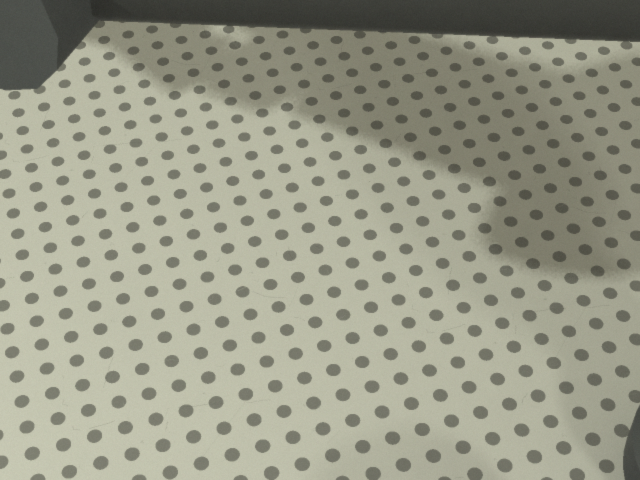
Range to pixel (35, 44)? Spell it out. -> Forty-four centimetres.
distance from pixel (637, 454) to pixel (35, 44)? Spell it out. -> Thirty-six centimetres.
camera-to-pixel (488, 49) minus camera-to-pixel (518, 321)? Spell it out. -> Fourteen centimetres.
